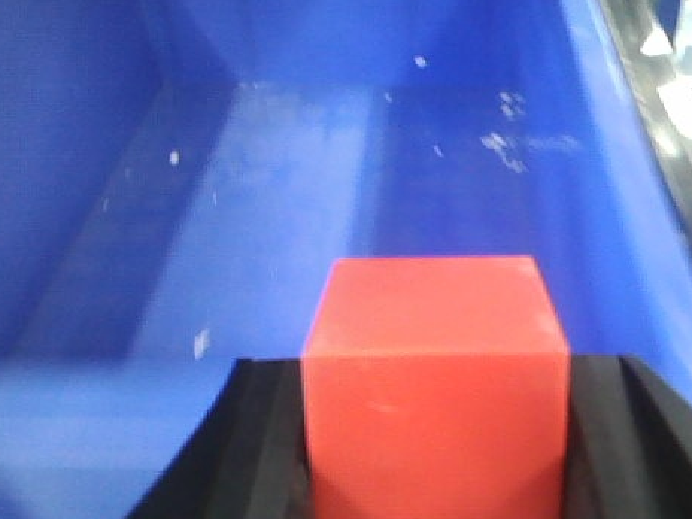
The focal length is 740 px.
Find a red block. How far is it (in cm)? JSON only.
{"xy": [434, 398], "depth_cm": 9.5}
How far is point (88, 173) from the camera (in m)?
0.529
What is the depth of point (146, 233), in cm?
51.1
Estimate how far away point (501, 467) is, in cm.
9.9
